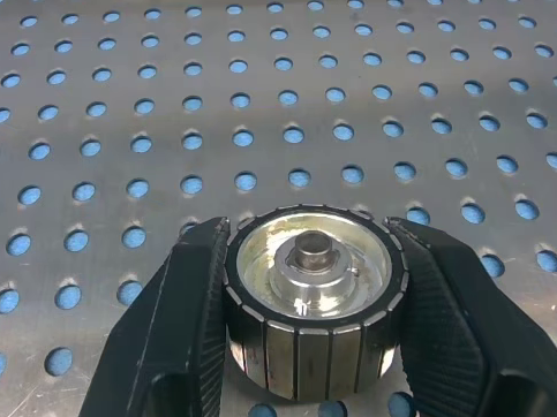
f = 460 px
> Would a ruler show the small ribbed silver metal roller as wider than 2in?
no
